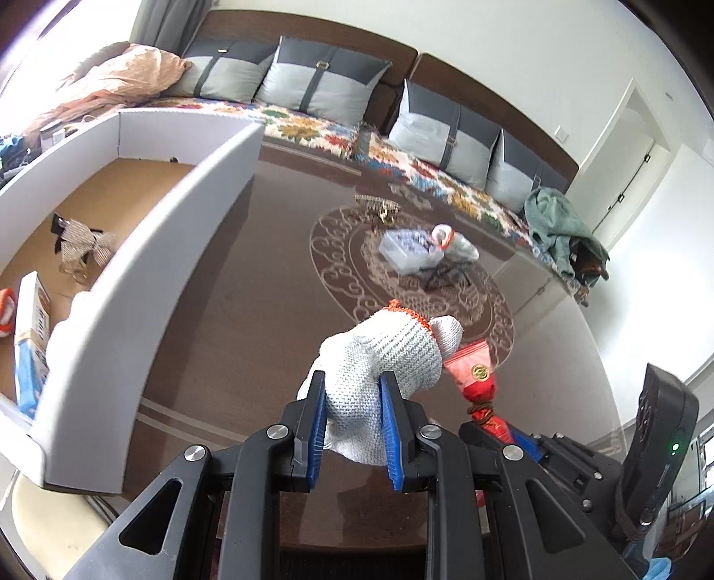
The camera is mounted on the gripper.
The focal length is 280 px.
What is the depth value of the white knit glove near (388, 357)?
Approx. 12.8 cm.
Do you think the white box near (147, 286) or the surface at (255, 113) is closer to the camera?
The white box near (147, 286).
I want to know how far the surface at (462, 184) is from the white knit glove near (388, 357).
Approx. 137.4 cm.
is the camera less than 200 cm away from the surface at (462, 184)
Yes.
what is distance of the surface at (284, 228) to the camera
Approx. 35.5 cm.
